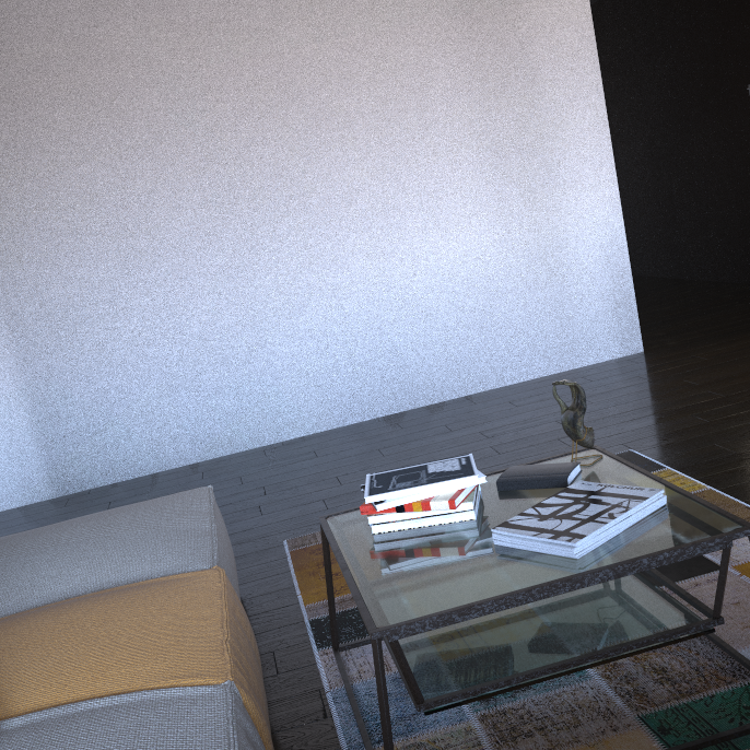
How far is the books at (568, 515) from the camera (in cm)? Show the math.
Opposite edges: (494, 544), (663, 490)
Actual size ≈ 37.3 cm
Size in the image = √((663 − 494)² + (544 − 490)²) = 177 px
Focal length ≈ 970 px
Distance = focal length × actual size / size in the image = 970 × 37.3 / 177 = 204.4 cm
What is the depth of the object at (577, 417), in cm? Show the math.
Opposite edges: (565, 379), (588, 466)
Actual size ≈ 22.4 cm
Size in the image = √((588 − 565)² + (466 − 379)²) = 90 px
Distance = focal length × actual size / size in the image = 970 × 22.4 / 90 = 241.4 cm
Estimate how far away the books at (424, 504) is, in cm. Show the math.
Opposite edges: (361, 514), (470, 495)
Actual size ≈ 26.5 cm
Size in the image = √((470 − 361)² + (514 − 495)²) = 111 px
Distance = focal length × actual size / size in the image = 970 × 26.5 / 111 = 231.6 cm
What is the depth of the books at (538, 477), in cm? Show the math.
Opposite edges: (496, 482), (580, 470)
Actual size ≈ 20.9 cm
Size in the image = √((580 − 496)² + (482 − 470)²) = 85 px
Distance = focal length × actual size / size in the image = 970 × 20.9 / 85 = 238.5 cm
